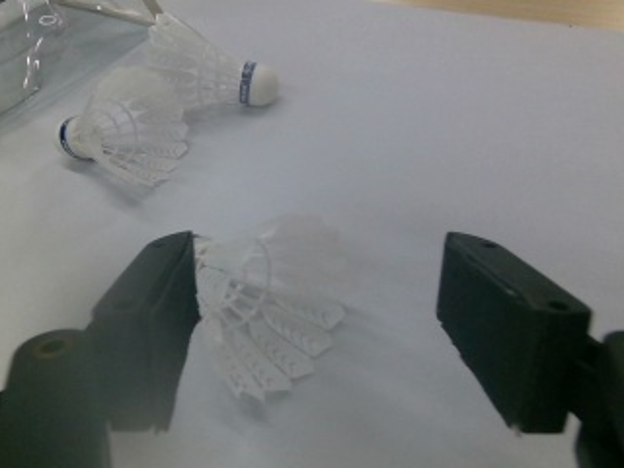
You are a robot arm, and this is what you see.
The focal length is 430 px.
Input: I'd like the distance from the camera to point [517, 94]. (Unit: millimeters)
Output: 256mm or so.
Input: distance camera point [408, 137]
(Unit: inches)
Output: Roughly 9.5in.
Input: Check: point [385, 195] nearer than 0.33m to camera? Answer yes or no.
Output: Yes
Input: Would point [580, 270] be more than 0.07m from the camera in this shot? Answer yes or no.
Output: Yes
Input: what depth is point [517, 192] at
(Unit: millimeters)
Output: Its depth is about 207mm.
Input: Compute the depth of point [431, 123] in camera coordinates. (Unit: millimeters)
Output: It's roughly 246mm from the lens.
